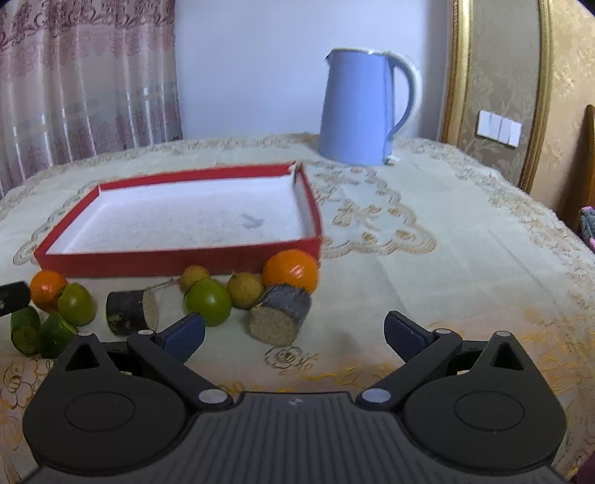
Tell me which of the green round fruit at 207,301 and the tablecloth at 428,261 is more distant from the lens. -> tablecloth
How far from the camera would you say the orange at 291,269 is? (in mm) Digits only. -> 200
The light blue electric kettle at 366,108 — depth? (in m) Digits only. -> 0.450
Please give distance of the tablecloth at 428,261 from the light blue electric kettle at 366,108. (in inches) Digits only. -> 12.7
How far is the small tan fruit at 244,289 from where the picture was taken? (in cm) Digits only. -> 20.3
